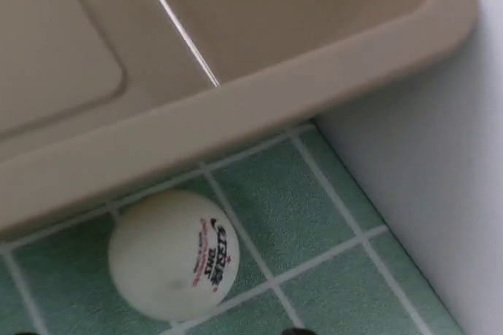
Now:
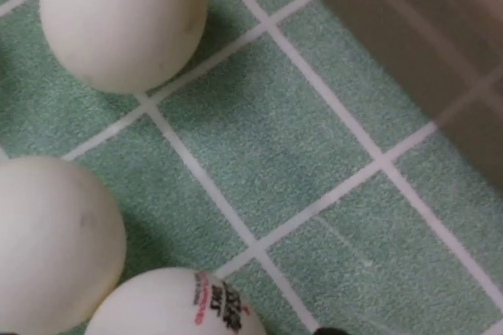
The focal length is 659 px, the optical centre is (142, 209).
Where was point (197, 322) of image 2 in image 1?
moved
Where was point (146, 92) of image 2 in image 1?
out of view
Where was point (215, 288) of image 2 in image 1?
moved
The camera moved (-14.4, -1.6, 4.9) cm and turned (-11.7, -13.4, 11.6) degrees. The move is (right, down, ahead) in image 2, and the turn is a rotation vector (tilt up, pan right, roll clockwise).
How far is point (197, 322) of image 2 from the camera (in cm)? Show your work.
Match in image 1: it moved, so can't triangulate
Depth by eye ≈ 12.6 cm
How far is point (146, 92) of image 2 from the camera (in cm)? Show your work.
Match in image 1: out of view, so can't triangulate
Depth by eye ≈ 17.5 cm
